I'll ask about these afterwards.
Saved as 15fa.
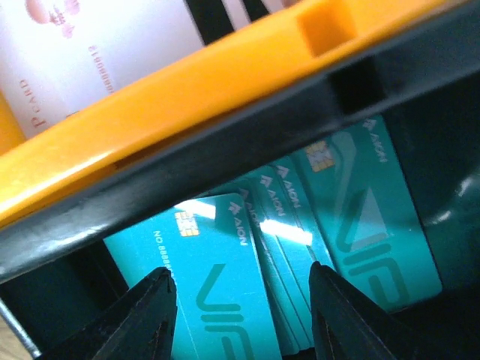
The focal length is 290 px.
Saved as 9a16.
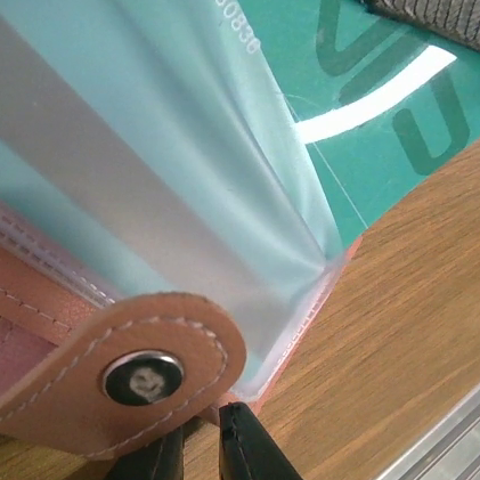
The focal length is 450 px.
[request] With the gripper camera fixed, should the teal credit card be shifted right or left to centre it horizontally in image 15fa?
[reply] Left
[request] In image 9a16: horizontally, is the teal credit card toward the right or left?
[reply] Right
